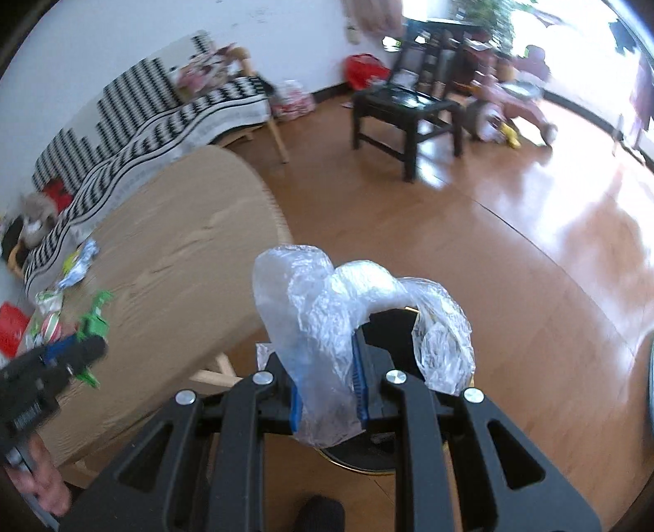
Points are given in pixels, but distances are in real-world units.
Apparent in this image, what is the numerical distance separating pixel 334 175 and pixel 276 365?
1.03 meters

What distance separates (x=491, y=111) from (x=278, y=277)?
1.32m

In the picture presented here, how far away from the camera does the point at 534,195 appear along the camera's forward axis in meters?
0.73

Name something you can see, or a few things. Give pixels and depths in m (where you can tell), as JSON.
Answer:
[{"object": "ride-on toy", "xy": [514, 104], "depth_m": 0.824}, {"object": "crumpled clear plastic bag", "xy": [328, 311]}, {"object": "dark stool", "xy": [406, 112], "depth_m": 0.731}, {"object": "wooden floor", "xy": [534, 245], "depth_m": 0.617}, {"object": "black-and-white patterned sofa", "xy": [134, 112]}, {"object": "car", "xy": [94, 323]}]

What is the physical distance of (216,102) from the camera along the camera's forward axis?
793 mm

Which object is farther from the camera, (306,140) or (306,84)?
(306,84)

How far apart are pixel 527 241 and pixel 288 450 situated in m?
0.91

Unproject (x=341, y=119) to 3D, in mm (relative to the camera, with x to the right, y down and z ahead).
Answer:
(87, -922, 1412)

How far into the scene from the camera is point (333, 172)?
1.04m

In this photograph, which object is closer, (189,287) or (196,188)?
(189,287)

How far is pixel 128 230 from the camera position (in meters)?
0.35

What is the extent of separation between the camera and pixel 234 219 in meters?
0.27

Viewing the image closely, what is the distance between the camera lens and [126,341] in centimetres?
20.2

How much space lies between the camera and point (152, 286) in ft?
0.79

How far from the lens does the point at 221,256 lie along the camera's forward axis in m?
0.24

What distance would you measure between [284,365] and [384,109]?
100.2cm

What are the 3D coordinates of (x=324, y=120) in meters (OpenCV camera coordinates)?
(-0.018, -0.943, 1.457)
